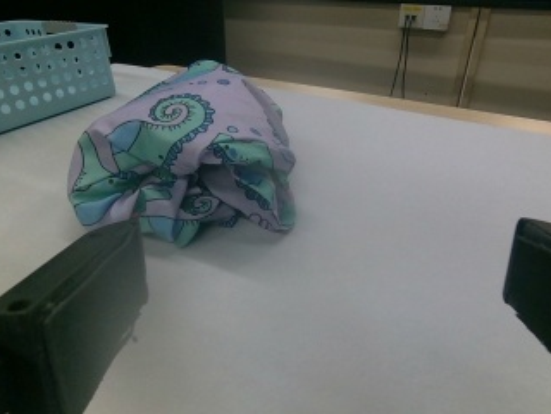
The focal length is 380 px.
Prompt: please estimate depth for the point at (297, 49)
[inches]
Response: 61.6 inches

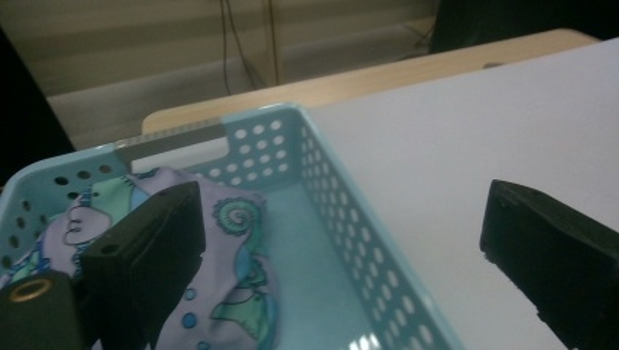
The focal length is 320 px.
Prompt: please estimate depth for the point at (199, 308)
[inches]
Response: 6.9 inches

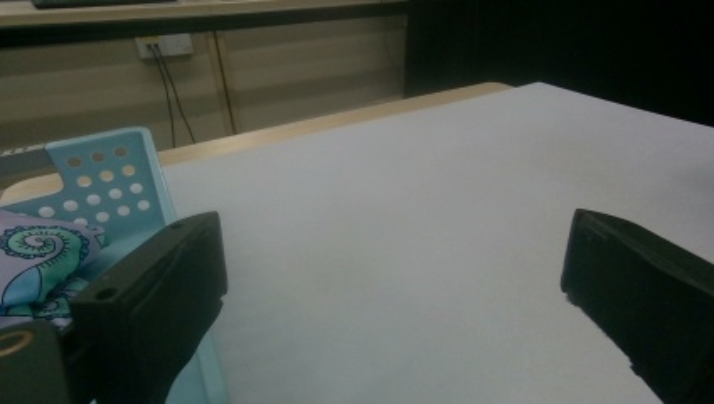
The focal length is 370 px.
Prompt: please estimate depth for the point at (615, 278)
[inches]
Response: 3.0 inches

